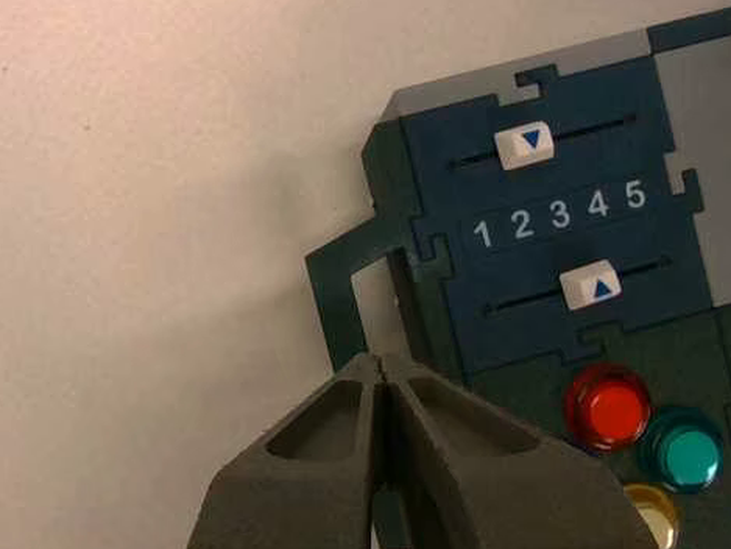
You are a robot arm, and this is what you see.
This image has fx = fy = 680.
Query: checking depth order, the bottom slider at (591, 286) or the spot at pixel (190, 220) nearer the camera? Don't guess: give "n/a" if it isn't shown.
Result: bottom slider at (591, 286)
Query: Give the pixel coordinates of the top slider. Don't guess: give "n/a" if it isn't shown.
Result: (526, 142)
